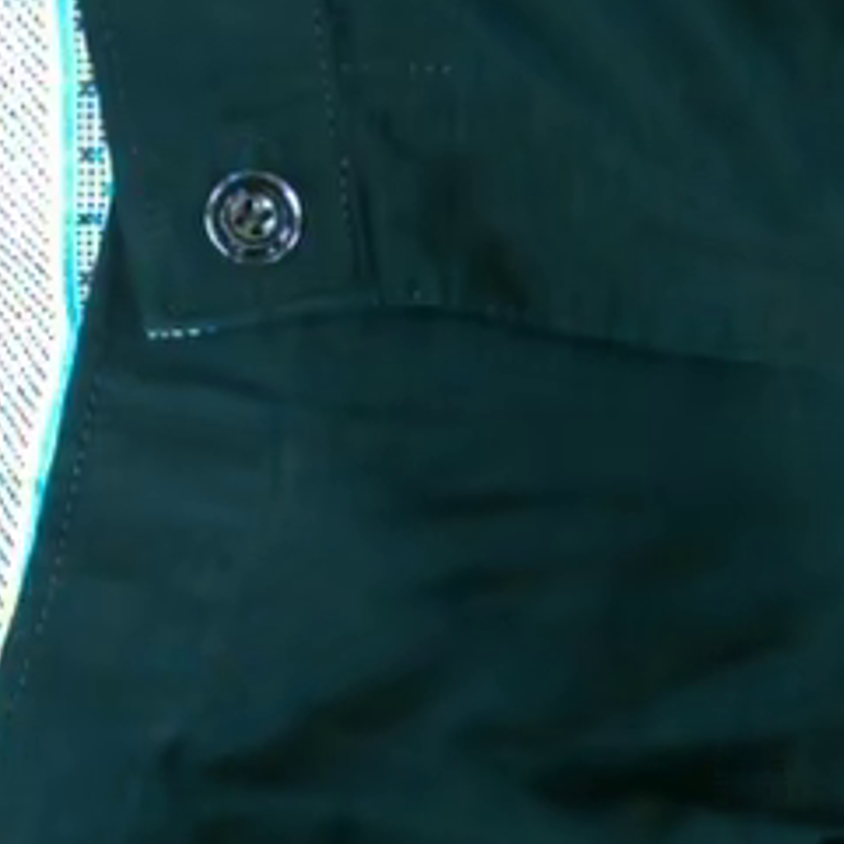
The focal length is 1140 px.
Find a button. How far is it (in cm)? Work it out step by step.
Location: (250, 197)
Edge pixels: (208, 218), (299, 218)
Span in pixels = 299 - 208 = 91 px
Real span ~ 1.6 cm
Depth = focal length * real span / span in pixels = 1140 * 1.6 / 91 = 20.0 cm
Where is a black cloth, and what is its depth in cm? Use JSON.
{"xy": [740, 495], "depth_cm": 23.0}
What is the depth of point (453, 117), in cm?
20.1
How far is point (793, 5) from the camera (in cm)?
21.2
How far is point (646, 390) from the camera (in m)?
0.219
